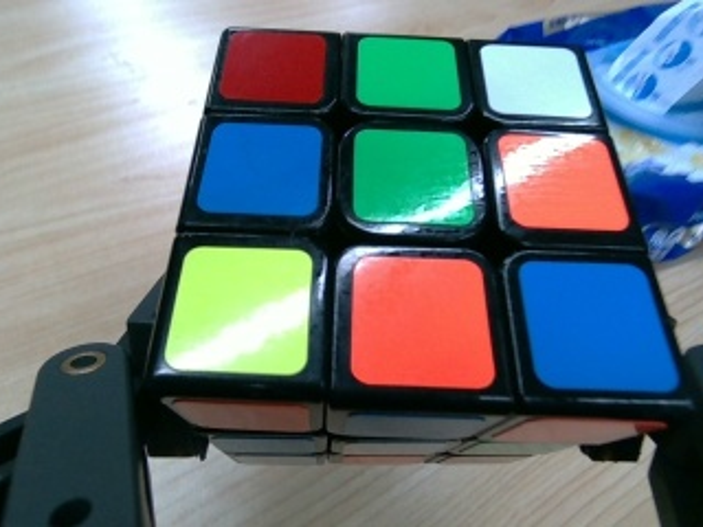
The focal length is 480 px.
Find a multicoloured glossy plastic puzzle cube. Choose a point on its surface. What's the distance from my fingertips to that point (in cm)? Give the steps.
Where the fingertips would meet: pixel (366, 271), depth ≈ 11.2 cm
Multicoloured glossy plastic puzzle cube: pixel (414, 319), depth ≈ 6.3 cm
Ahead = object depth - fingertip depth = 6.3 - 11.2 = -4.9 cm
Right of the fingertips ≈ 0.2 cm
Down from the fingertips ≈ 0.5 cm
Distance = √(ahead² + right² + down²) = √((-4.9)² + 0.2² + 0.5²) = 4.9 cm
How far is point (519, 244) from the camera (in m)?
0.069
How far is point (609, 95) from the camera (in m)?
0.225
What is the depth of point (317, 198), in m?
0.072
